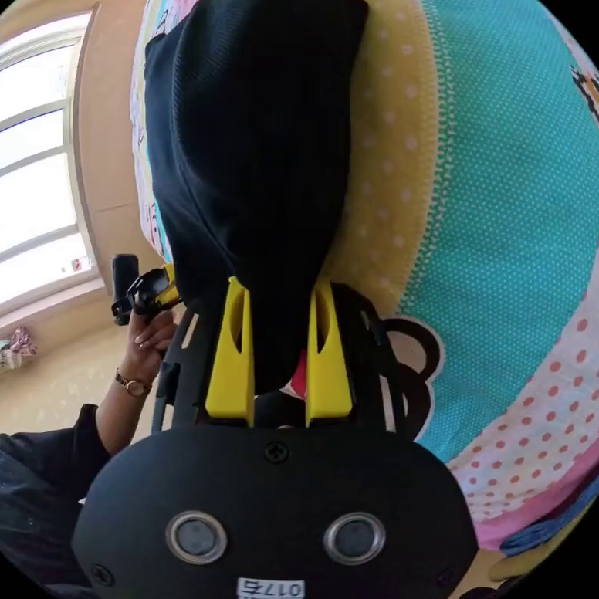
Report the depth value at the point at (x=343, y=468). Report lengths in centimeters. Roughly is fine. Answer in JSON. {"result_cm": 4}
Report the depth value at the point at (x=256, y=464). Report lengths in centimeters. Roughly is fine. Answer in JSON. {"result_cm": 4}
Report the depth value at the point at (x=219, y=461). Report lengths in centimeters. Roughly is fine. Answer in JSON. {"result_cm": 4}
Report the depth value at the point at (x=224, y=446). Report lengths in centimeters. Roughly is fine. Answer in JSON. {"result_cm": 5}
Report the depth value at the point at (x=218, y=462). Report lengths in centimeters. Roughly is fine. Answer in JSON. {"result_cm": 4}
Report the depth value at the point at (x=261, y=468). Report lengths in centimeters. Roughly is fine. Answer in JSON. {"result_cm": 4}
